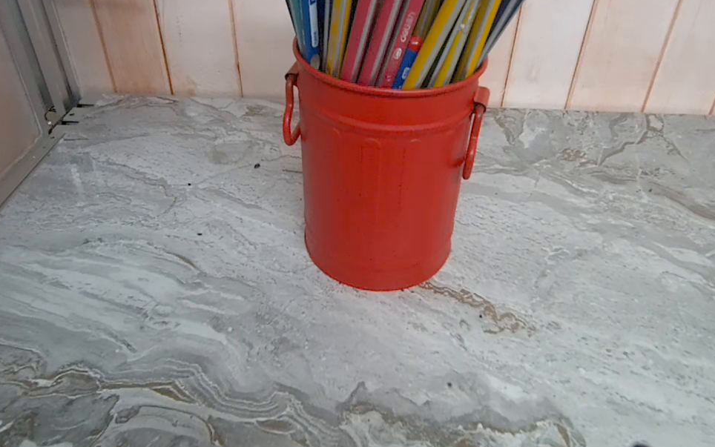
Please report the distance between the lens and point (529, 354). 250 mm.
What depth would a depth sensor at the camera report for point (59, 51)? 423 mm.
I need the actual distance from point (492, 258) to point (529, 354), not the on-screen one. 64 mm.
What is the depth value of point (492, 258)? 298 mm.
In this picture, how far from the camera is point (363, 374)? 240 mm.
Guess how far point (489, 312) is from the lens. 268 mm.
Roughly how far is point (59, 51) from point (363, 374) in the actual scene? 374 mm.
